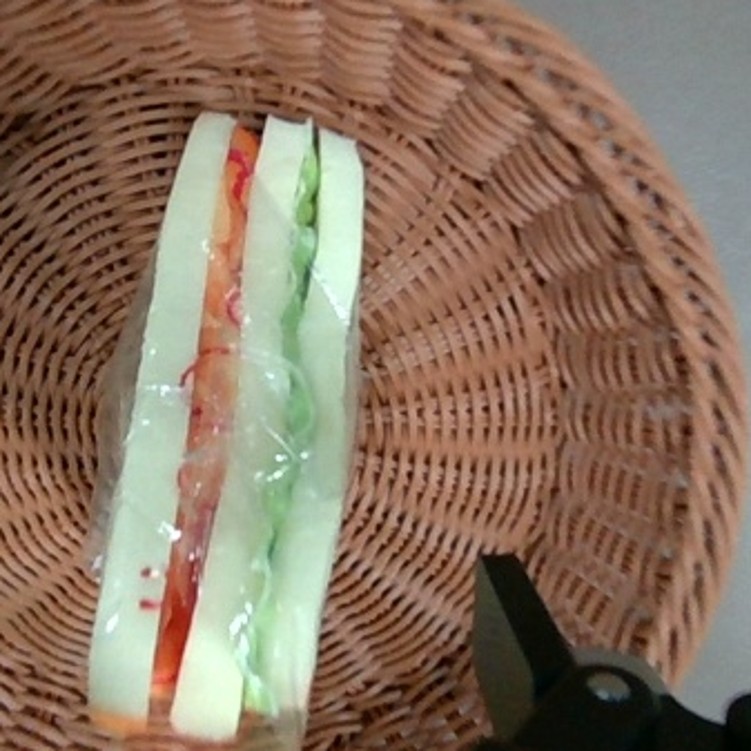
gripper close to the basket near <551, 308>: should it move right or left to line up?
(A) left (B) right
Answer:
B
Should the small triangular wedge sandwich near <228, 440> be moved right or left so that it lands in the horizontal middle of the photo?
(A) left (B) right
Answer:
B
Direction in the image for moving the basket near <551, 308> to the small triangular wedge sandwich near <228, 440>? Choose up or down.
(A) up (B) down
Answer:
B
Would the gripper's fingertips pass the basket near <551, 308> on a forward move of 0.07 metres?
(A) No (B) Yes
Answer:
A
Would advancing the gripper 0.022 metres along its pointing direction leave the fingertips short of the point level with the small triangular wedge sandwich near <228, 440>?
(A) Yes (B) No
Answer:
A
